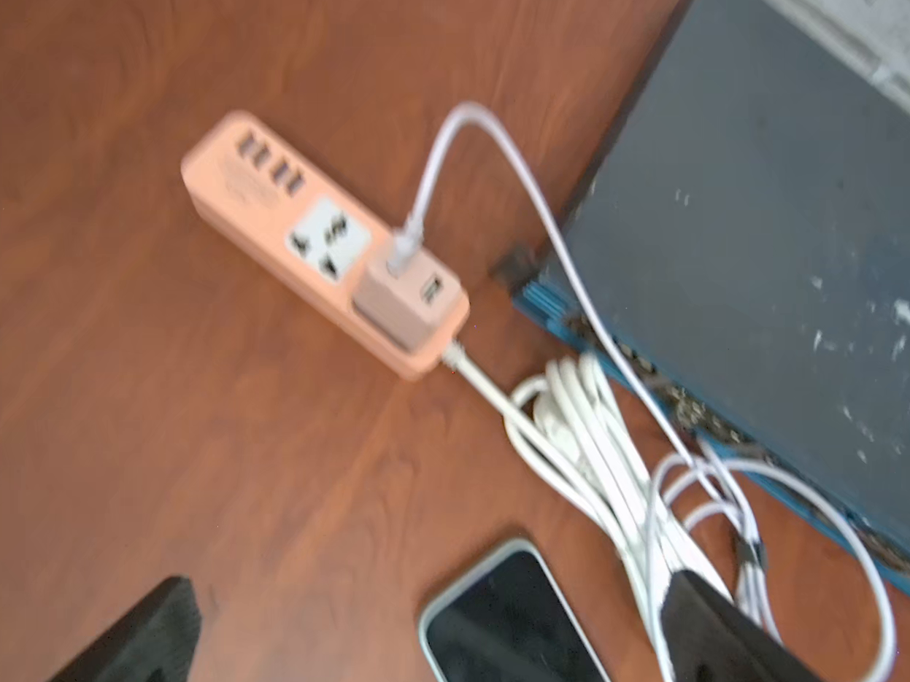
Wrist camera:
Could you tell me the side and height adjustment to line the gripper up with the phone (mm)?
To center the phone on the tool axis, the gripper moves 39 millimeters to the right and 177 millimeters down.
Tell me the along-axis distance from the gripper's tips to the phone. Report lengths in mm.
Moving straight along its axis, the tool tip reaches the level of the phone after 88 millimeters.
